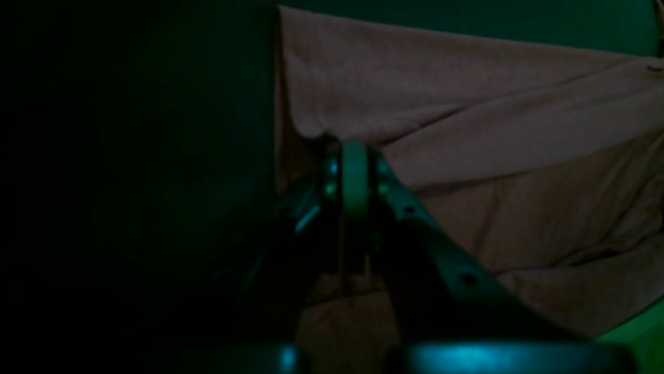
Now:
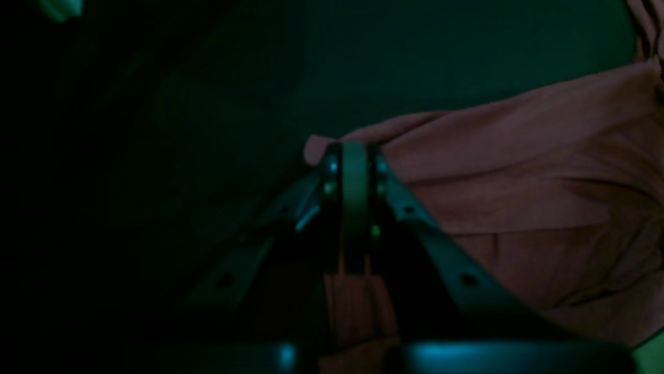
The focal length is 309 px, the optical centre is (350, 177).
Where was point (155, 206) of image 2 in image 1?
[5, 82]
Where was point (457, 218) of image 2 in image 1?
[452, 149]
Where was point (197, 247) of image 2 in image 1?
[75, 151]
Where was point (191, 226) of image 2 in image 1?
[66, 119]
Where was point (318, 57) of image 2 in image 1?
out of view
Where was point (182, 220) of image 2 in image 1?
[50, 108]
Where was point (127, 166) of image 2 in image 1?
out of view
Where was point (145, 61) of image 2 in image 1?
out of view
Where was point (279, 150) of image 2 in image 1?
[214, 23]
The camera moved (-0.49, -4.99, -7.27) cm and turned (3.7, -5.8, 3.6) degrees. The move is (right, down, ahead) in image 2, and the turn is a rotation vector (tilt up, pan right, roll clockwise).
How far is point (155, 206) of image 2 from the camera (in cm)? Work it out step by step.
Match in image 1: (5, 82)
Lens distortion: too large to triangulate
Depth by eye: about 24.2 cm
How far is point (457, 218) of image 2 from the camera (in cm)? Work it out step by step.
Match in image 1: (452, 149)
Lens distortion: small
Without the rotation = (452, 149) rotated by (-3.7, 5.8, -3.6) degrees = (486, 161)
Parallax in y = 161 - 218 = -57 px
Pixels from centre = 161 - 177 = -16 px
Depth = (focal length * move down - pixels from centre * move ahead) / parallax = (309 * (-4.99) - (-16) * (-7.27)) / (-57) = (-1541.91 - 116.32) / (-57) = -1658.23 / (-57) = 29.1 cm
